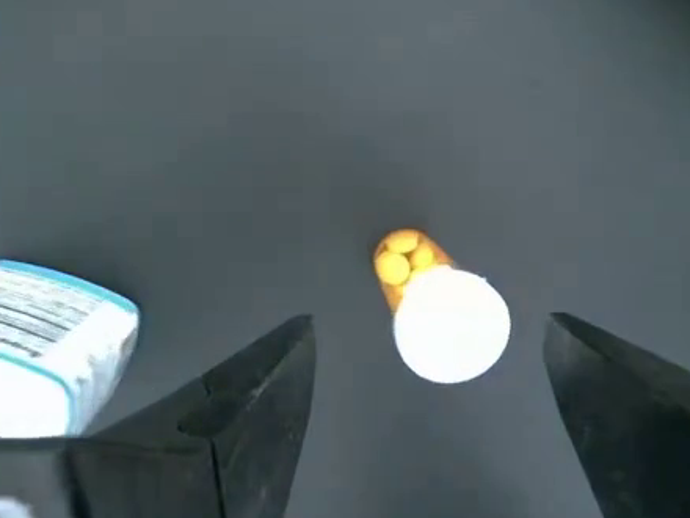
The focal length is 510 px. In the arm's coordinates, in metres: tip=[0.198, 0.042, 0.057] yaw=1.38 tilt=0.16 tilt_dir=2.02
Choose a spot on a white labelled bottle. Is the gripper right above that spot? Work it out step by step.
White labelled bottle: at (3, 346)
Where the gripper would land: (395, 262)
Gap right in the picture ≈ -0.098 m
Gap up in the picture ≈ -0.008 m
Picture right, in the arm's axes = (cos(yaw), sin(yaw)) = (cos(1.38), sin(1.38)) = (0.190, 0.982)
Picture up, in the arm's axes = (-sin(yaw), cos(yaw)) = (-0.982, 0.190)
Move = gap right × picture right + gap up × picture up = -0.098 × (0.190, 0.982) + (-0.008) × (-0.982, 0.190) = (-0.011, -0.098) m
New position = tip + move = (0.198, 0.042) + (-0.011, -0.098) = (0.187, -0.056) m
Length of the move = √((-0.011)² + (-0.098)²) = 0.099 m
Lined up (within 0.02 m)? 0.099 ≥ 0.02, so no
